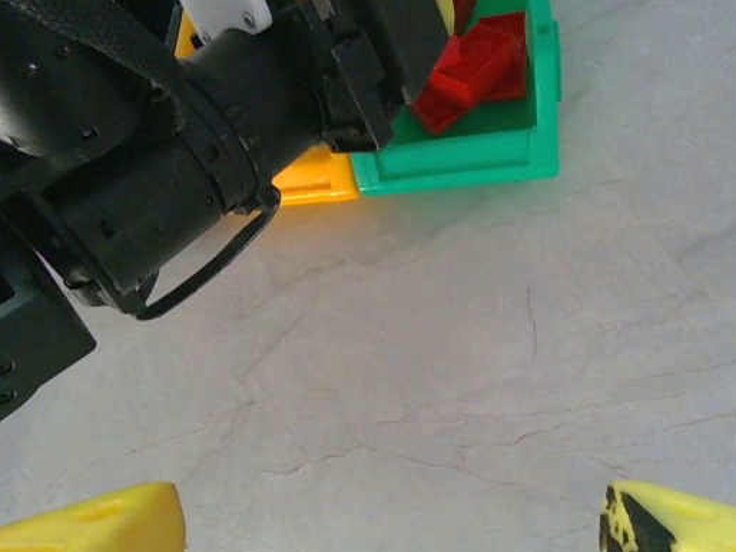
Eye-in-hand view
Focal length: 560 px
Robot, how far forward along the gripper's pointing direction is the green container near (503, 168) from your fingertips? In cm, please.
25.6

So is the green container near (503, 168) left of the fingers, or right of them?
right

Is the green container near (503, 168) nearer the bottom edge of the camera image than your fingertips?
no

